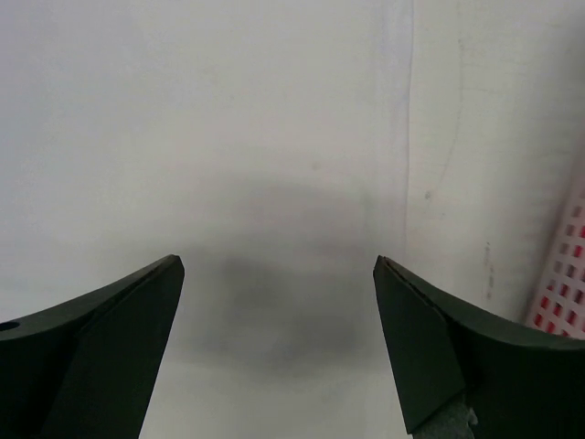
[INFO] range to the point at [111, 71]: 19.7 centimeters
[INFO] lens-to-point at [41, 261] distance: 20.8 centimeters
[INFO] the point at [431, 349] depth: 9.0 centimeters
